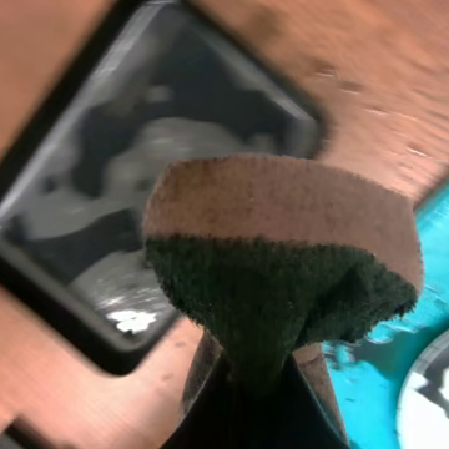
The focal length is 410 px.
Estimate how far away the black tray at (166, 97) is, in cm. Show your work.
Physical span ~ 28.9 cm
Edges: (26, 304), (241, 47)
Span in pixels = sqrt((241 - 26)**2 + (304 - 47)**2) = 335 px
Distance = focal length * physical span / span in pixels = 410 * 28.9 / 335 = 35.4 cm
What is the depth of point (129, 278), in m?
0.35
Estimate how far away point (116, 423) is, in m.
0.38
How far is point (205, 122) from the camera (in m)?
0.33
